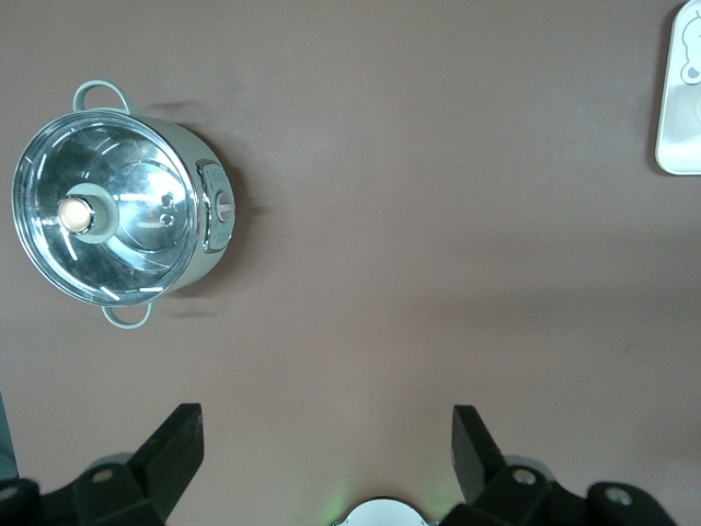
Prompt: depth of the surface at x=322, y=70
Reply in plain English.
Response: From the viewpoint of this photo, the surface at x=322, y=70 is 593 mm away.

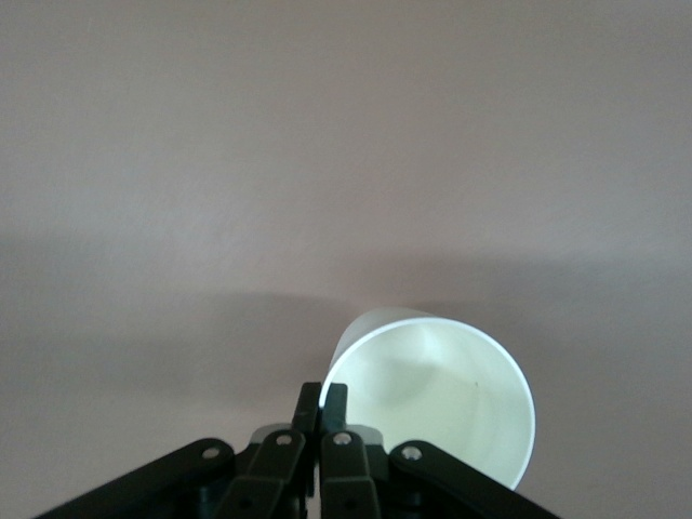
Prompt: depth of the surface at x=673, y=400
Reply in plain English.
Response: From the viewpoint of this photo, the surface at x=673, y=400 is 288 mm away.

